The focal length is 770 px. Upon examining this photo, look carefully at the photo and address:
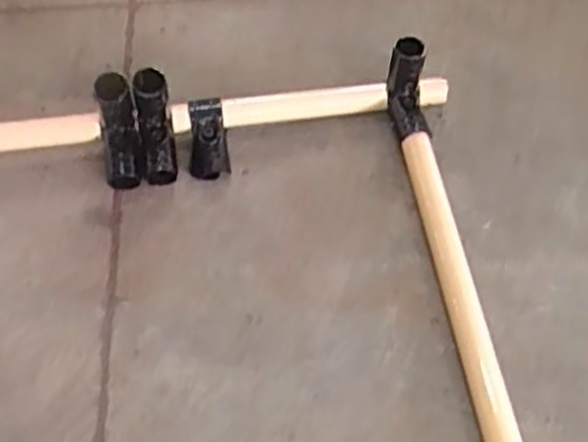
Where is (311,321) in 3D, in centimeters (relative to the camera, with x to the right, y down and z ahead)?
(1.5, 8.7, 66.6)

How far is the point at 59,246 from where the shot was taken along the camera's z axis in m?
0.706

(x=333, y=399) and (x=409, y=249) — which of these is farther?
(x=409, y=249)

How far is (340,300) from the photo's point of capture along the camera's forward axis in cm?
67.6

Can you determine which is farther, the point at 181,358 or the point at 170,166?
the point at 170,166

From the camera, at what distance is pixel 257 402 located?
2.052 feet

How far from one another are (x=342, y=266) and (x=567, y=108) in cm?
30.5

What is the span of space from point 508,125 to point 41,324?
1.619 ft

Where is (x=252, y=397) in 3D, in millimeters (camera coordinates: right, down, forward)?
(-34, 144, 628)

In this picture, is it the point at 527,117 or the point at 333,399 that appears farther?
the point at 527,117

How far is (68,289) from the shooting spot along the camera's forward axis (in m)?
0.683

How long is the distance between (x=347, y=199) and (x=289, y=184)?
0.062m

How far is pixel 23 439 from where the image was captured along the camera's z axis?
606mm

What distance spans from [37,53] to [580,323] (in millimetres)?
620

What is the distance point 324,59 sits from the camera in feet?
2.722

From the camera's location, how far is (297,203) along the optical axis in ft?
2.426

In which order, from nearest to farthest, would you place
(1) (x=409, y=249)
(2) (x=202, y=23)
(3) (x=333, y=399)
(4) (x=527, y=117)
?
(3) (x=333, y=399)
(1) (x=409, y=249)
(4) (x=527, y=117)
(2) (x=202, y=23)

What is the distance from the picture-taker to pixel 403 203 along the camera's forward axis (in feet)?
2.376

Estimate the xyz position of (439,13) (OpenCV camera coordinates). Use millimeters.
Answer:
(171, -243, 899)

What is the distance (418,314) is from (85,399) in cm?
28.9

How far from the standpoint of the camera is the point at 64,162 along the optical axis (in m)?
0.771

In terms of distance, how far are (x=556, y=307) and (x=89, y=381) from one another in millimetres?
408

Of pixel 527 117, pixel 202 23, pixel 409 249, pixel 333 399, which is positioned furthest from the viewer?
pixel 202 23
